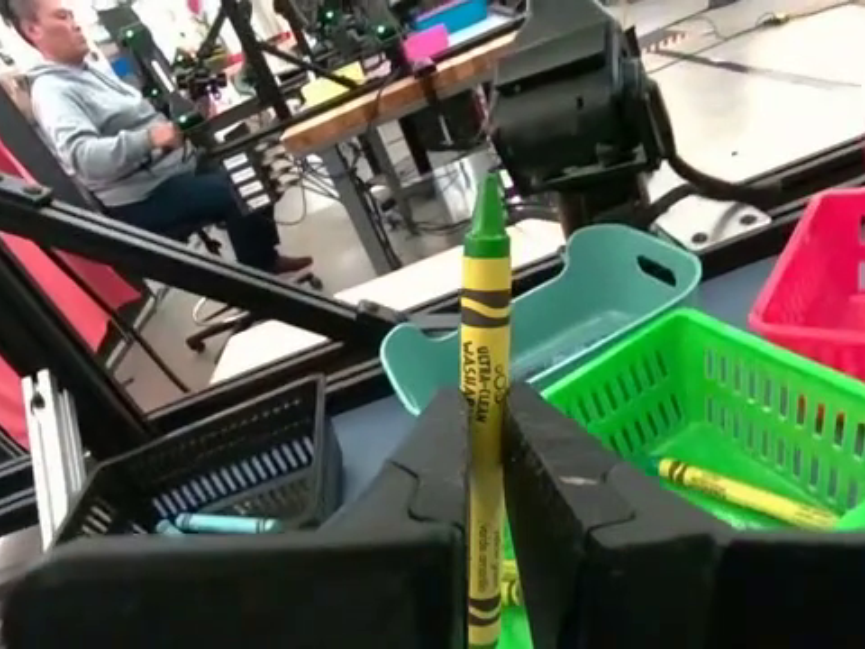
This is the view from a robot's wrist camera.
Scanning the photo from its left edge to its right, does the centre come before or after the green basket at [772, 424]?
Answer:
before
If someone blew on the green basket at [772, 424] from the side facing the middle of the photo, which way would it drift in the image, right or left?
Answer:
right
